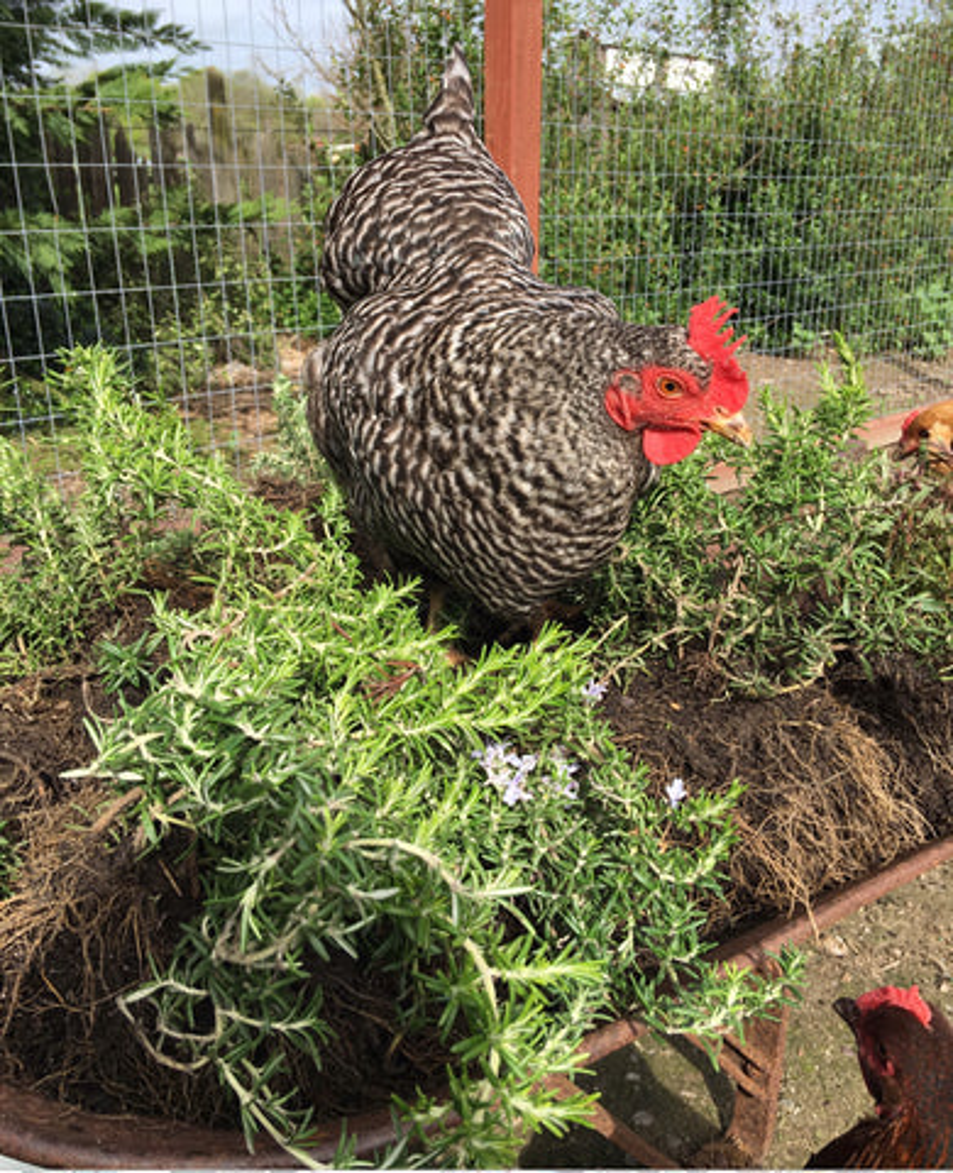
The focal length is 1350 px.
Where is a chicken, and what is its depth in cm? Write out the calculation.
Position in the image: (494, 377)
Edge pixels: (377, 162), (592, 568)
Size in pixels = sqrt((592 - 377)^2 + (568 - 162)^2) = 459 px
Physical size ≈ 25.0 cm
Depth = focal length * physical size / size in pixels = 1350 * 25.0 / 459 = 73.5 cm
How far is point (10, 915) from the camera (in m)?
0.618
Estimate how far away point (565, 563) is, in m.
0.727
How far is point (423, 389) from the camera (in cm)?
74.1
